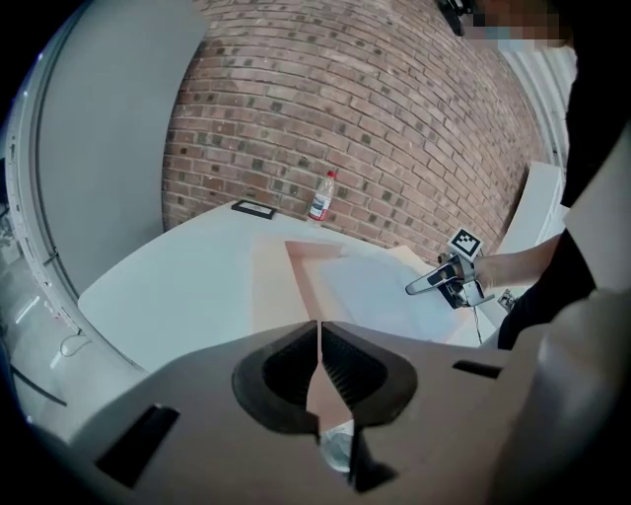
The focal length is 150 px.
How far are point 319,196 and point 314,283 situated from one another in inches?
14.27

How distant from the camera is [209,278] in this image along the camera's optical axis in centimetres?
22.2

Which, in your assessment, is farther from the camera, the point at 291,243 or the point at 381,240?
the point at 381,240

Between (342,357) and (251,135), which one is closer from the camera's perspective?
(342,357)

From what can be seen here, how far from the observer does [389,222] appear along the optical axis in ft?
2.200

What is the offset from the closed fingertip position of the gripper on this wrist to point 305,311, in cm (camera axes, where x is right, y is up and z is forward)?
(-2.3, -1.5, 4.9)

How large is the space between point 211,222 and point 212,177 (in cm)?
31.4

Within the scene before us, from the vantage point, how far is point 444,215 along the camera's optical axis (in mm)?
665

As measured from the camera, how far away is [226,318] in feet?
0.591

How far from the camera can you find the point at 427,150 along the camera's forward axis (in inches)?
19.94

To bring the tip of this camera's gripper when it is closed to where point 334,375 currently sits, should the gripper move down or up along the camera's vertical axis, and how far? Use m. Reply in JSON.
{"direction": "down", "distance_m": 0.031}

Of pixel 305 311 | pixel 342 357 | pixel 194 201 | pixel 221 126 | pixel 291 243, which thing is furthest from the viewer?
pixel 194 201

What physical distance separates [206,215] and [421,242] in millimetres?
983

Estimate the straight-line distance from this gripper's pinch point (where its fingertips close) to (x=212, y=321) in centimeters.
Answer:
16.8

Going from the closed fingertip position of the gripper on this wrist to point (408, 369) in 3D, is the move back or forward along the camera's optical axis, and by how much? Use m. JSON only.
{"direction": "back", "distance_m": 0.068}

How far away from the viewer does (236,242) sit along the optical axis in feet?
1.109

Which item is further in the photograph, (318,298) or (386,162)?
(386,162)

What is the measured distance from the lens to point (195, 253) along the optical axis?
25.0cm

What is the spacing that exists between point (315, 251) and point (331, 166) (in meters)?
0.384

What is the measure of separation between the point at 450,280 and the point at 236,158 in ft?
2.573

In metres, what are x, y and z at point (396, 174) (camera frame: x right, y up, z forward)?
(0.340, 0.333, 0.562)

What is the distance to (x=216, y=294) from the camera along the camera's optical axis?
0.203 meters

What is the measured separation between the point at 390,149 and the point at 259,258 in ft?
2.141

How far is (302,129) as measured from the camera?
466 mm

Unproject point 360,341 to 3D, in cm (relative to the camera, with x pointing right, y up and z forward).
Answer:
(2.2, -4.8, 7.0)

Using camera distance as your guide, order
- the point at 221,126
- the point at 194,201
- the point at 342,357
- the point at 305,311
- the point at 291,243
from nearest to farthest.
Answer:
the point at 342,357, the point at 305,311, the point at 291,243, the point at 221,126, the point at 194,201

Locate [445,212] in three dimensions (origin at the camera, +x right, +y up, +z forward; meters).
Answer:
(0.693, 0.208, 0.657)
